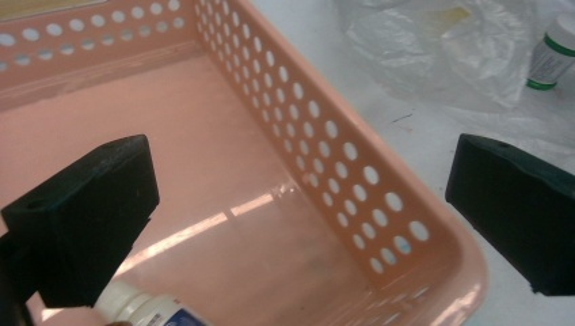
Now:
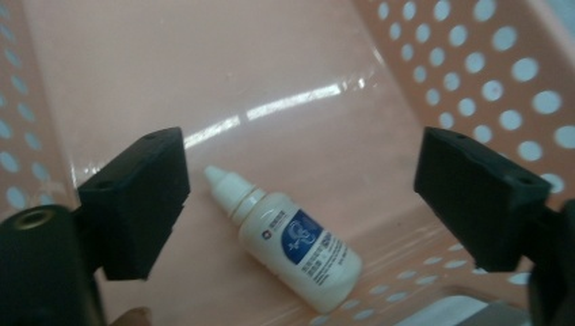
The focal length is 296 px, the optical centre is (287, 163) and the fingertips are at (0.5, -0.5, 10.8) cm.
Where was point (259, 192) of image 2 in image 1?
[144, 297]
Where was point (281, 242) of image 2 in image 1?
out of view
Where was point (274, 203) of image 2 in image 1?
[153, 306]
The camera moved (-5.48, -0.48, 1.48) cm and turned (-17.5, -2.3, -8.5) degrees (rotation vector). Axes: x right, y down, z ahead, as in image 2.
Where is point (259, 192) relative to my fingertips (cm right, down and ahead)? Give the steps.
Match in image 1: (144, 297)
Lens distortion: small
Corrected for the turn = (144, 297) rotated by (17.5, 2.3, 8.5) degrees = (158, 178)
Disparity in x = 158 - 259 = -101 px
Pixels from centre = 158 - 287 = -129 px
Depth = (focal length · move right - pixels from centre · move ahead) / disparity = (296 · (-5.48) - (-129) · 1.48) / (-101) = (-1622.08 - (-190.92)) / (-101) = -1431.16 / (-101) = 14.2 cm
Right of the camera = (x - centre x) · depth / focal length = (259 - 287) · 14.2 / 296 = -1.3 cm
Down from the camera = (y - centre y) · depth / focal length = (192 - 163) · 14.2 / 296 = 1.4 cm
Offset = (right, down, depth) - fingertips = (-1.3, 1.4, 14.2) - (0.5, -0.5, 10.8) = (-1.8, 1.9, 3.4) cm
Would closing now pinch that exact spot? no
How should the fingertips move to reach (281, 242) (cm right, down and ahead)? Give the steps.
Match in image 1: out of view, so can't triangulate
Depth by eye ≈ 12.4 cm
Right of the camera = (x - centre x) · depth / focal length = (281 - 287) · 12.4 / 296 = -0.3 cm
Down from the camera = (y - centre y) · depth / focal length = (242 - 163) · 12.4 / 296 = 3.3 cm
Offset = (right, down, depth) - fingertips = (-0.3, 3.3, 12.4) - (0.5, -0.5, 10.8) = (-0.8, 3.8, 1.6) cm
Would closing now pinch that exact spot? no
